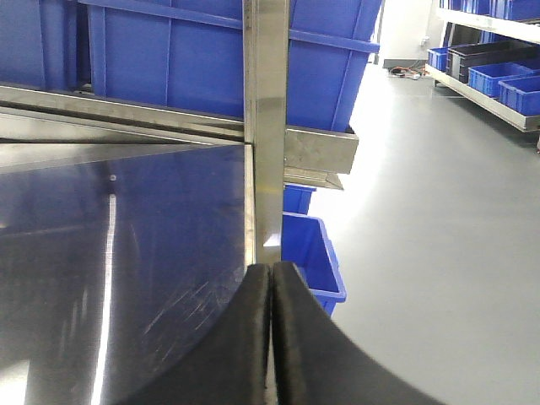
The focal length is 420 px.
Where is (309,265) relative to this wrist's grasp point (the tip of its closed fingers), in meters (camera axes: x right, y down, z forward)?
(0.121, 0.208, 1.187)

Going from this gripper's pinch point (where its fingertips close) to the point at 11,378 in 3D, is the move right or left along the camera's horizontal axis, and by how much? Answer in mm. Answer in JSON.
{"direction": "left", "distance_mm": 161}

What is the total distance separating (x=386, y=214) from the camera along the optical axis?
6.710ft

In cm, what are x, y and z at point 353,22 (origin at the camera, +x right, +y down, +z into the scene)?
(13.3, -26.9, 67.7)

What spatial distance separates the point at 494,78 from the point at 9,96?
3.39 metres

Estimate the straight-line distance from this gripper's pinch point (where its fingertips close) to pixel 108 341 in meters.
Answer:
0.22

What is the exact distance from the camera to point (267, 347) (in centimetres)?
8.8

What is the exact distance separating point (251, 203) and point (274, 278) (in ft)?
1.25

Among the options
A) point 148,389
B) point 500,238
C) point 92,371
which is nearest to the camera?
point 148,389

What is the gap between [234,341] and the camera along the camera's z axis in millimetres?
77

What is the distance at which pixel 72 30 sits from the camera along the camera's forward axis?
68.7cm

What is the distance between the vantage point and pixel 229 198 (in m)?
0.50

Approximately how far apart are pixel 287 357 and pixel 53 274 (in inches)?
13.24

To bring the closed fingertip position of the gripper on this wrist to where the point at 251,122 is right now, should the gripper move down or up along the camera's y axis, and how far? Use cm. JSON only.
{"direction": "up", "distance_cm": 13.3}

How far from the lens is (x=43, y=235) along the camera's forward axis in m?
0.41

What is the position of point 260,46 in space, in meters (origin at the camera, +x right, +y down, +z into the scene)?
(-0.014, -0.200, 0.588)

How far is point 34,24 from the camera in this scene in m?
0.66

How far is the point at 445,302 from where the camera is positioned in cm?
149.6

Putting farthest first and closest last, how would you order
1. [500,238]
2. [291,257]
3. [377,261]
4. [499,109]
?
[499,109] → [500,238] → [377,261] → [291,257]

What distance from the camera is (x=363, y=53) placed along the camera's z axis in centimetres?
69.6

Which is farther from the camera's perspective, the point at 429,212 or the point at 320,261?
the point at 429,212

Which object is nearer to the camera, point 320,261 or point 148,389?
point 148,389

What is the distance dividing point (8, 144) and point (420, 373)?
117.7 cm

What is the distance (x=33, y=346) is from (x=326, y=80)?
58.1cm

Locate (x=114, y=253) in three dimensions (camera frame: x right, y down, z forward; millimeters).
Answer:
(-144, 60, 389)

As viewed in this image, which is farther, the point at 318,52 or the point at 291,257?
the point at 291,257

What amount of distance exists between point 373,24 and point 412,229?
1417 millimetres
